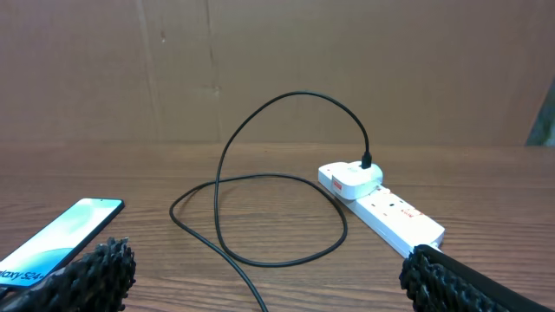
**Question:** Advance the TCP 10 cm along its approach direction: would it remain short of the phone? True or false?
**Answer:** true

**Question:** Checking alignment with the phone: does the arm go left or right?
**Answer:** left

